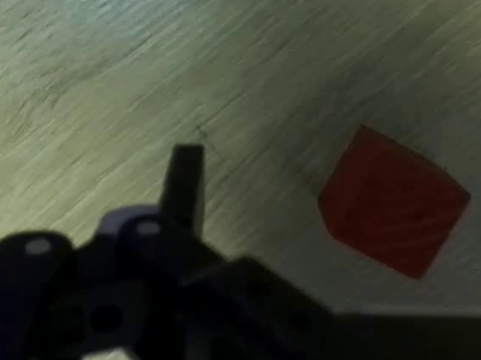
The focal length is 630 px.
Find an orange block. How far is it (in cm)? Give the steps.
Location: (394, 201)
Endpoints: (333, 171), (448, 237)
Apparent span = sqrt((448 - 333)**2 + (237 - 171)**2) = 133 px
True span ~ 5.2 cm
Distance = focal length * true span / apparent span = 630 * 5.2 / 133 = 24.6 cm
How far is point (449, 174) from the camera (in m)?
0.27
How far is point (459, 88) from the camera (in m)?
0.26
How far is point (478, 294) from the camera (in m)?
0.28
